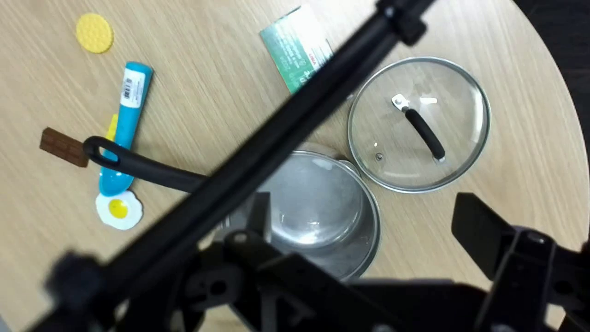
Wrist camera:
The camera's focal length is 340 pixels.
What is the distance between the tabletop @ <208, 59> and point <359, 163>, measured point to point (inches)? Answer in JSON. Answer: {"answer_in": 9.1}
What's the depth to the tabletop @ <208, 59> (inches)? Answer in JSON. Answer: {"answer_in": 16.7}
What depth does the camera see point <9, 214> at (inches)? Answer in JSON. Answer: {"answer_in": 20.4}
